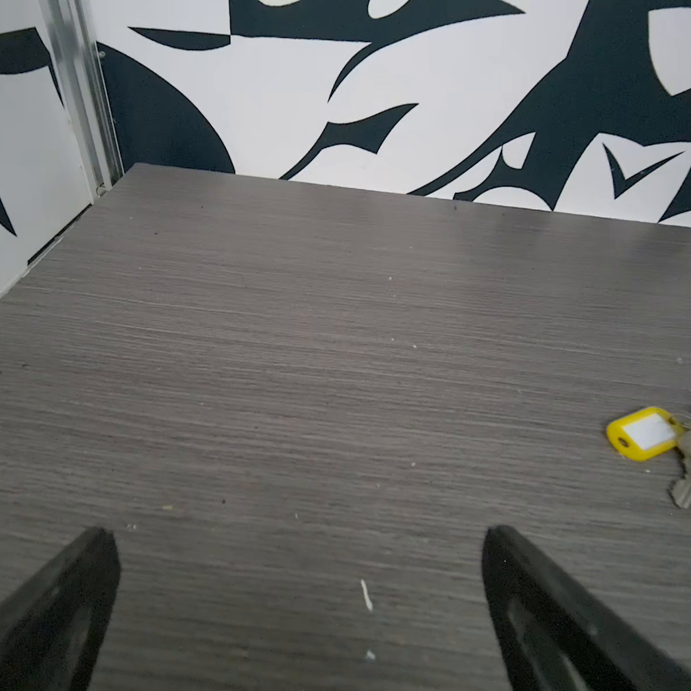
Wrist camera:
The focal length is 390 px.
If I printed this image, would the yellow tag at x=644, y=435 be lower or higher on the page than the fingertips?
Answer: In the image, the yellow tag at x=644, y=435 appears higher than the fingertips.
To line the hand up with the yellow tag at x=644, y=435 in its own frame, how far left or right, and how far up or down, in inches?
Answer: Move the gripper 7.8 in right and 2.3 in down.
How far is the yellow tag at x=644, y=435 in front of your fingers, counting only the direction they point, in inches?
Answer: It's 4.1 in.
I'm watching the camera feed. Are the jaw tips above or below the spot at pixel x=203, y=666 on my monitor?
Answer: In the 2D image, the jaw tips are above the spot at pixel x=203, y=666.
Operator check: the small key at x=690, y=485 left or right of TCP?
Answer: The small key at x=690, y=485? right.
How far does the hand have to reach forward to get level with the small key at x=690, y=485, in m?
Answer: About 0.081 m, forward only.
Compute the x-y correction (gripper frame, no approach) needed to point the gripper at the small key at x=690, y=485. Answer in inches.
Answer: To line the gripper up with the small key at x=690, y=485 in its own frame, it should move 8.1 in right and 2.8 in down.
